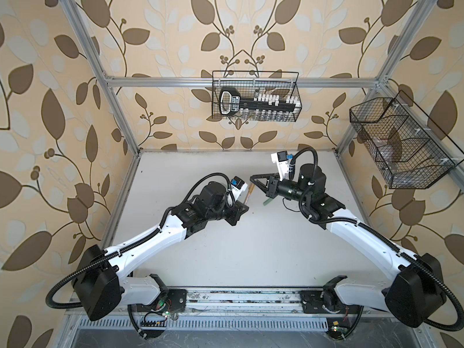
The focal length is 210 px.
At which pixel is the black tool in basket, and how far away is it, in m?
(230, 103), 0.854 m
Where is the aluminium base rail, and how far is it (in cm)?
(218, 308), 73.8 cm
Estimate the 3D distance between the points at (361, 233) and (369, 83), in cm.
74.7
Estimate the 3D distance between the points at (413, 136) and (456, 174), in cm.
18.7
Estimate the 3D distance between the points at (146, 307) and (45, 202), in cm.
45.6
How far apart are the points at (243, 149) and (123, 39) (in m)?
0.762
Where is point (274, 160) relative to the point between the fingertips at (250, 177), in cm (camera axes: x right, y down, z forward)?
6.6, -5.4, -6.7
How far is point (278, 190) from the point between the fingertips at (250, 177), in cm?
11.1
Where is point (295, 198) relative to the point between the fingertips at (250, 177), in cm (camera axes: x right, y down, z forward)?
12.3, 6.3, -9.0
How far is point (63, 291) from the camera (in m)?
0.384
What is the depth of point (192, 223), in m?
0.543
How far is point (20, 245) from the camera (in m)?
0.572
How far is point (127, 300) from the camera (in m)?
0.525
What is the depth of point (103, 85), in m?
0.935
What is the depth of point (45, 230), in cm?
65.5
